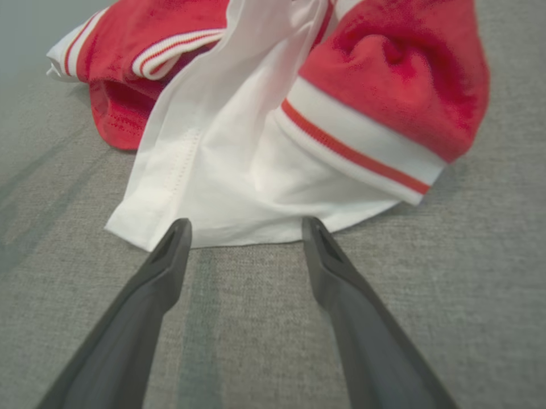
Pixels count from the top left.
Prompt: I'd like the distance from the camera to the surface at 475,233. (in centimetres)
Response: I'd estimate 11.6 cm.

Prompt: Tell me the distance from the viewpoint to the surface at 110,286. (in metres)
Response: I'd estimate 0.134 m.

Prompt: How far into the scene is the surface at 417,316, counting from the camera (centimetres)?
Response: It's roughly 10.4 cm from the lens.

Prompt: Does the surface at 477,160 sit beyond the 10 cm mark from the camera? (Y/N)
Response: Y

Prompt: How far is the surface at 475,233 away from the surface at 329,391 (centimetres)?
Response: About 7.9 cm, straight-line.

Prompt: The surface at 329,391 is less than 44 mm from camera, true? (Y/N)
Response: N

